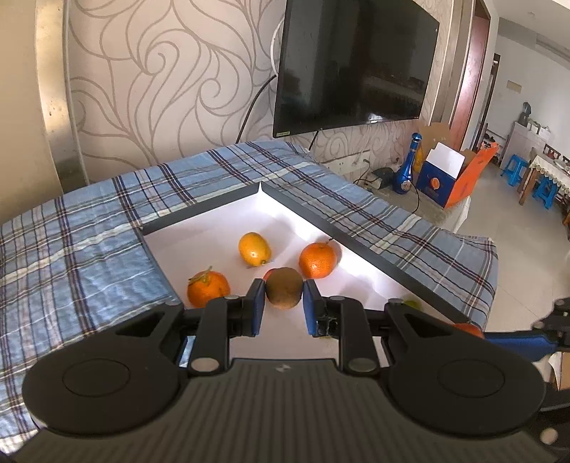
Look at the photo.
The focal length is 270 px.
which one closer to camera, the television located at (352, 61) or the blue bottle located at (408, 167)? television
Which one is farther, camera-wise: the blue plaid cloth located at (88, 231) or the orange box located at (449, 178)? orange box
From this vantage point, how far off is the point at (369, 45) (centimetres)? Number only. 65.1
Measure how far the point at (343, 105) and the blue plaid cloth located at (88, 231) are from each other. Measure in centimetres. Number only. 73.0
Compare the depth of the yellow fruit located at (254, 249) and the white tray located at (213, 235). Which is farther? white tray
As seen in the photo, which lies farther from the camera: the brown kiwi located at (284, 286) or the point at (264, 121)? point at (264, 121)
